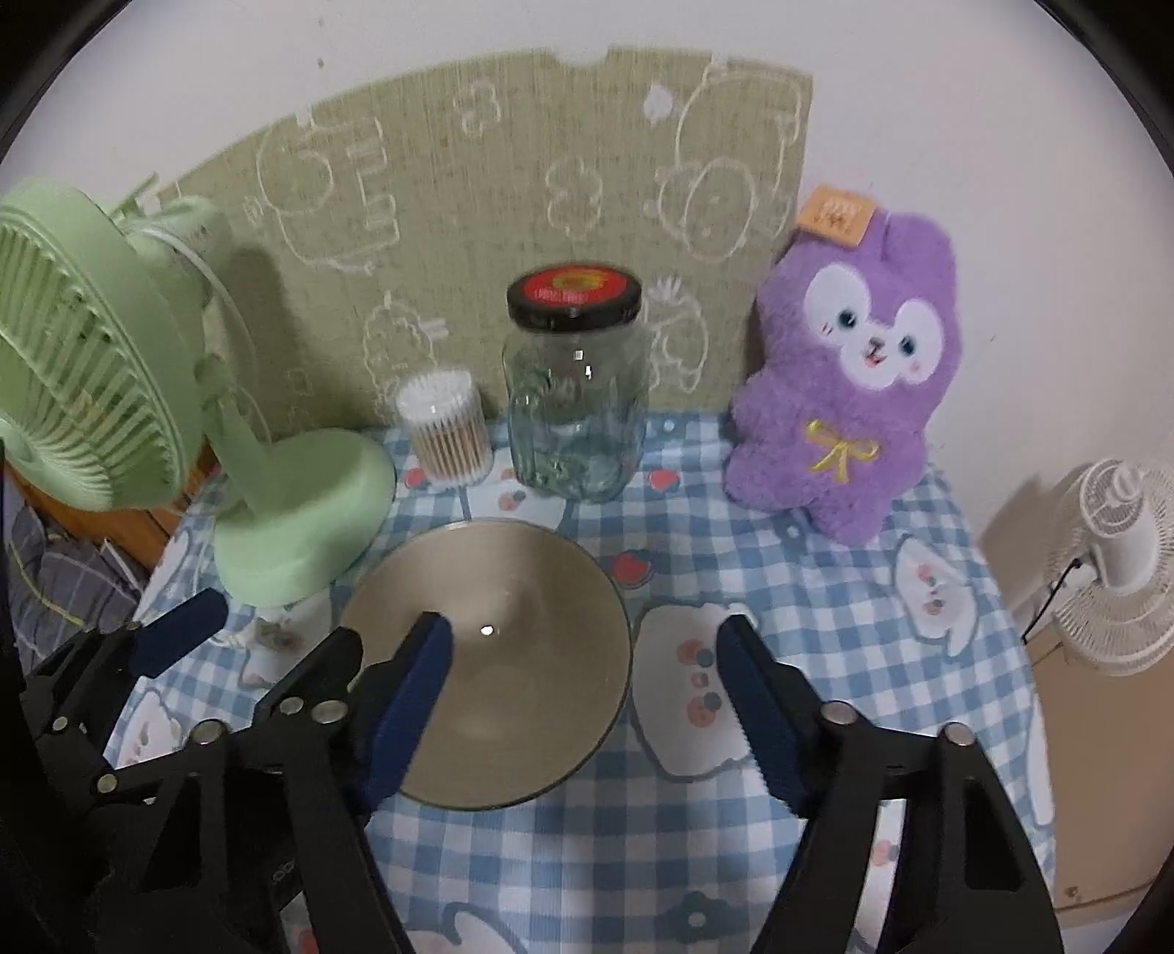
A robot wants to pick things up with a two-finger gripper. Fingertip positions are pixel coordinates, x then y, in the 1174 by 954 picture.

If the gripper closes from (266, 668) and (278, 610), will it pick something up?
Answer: Yes

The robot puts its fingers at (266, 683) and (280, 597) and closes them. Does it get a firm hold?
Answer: Yes

